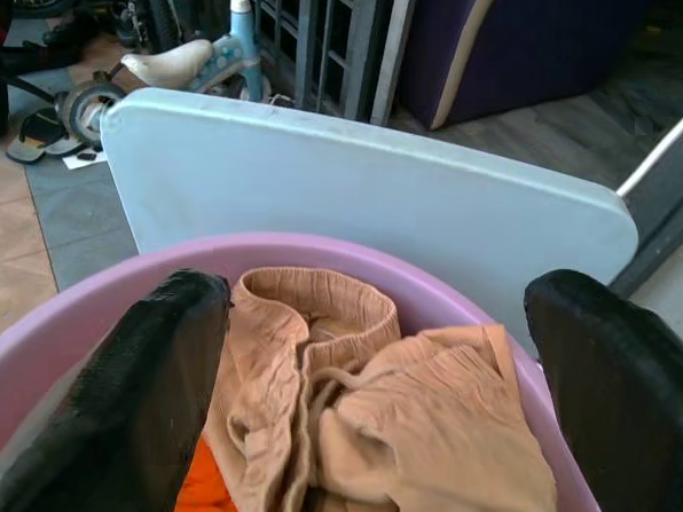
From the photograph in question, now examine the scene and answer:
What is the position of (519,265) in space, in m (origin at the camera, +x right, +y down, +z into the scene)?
(0.129, 0.006, 0.332)

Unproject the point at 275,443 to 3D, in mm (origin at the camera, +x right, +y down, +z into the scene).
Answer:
(-31, 88, 216)

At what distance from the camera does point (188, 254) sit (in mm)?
277

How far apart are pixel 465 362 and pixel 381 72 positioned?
109.3 cm

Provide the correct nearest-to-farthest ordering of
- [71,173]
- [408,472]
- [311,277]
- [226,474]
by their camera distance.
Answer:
[408,472] < [226,474] < [311,277] < [71,173]

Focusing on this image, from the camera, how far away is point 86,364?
0.212ft

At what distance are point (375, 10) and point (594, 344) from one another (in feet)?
3.54

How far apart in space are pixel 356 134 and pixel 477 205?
9.3 centimetres

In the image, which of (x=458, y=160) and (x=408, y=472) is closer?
(x=408, y=472)

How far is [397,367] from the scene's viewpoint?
0.23 metres

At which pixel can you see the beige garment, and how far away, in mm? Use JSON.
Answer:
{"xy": [353, 379], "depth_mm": 235}

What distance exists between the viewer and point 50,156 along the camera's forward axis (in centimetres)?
120.5

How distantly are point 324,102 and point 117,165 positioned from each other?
996 millimetres

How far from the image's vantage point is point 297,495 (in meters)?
0.19

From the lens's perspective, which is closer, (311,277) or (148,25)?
(311,277)

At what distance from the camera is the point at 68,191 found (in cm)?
113.1

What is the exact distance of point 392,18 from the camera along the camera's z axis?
1.09 m

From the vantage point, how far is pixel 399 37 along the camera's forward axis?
1120mm
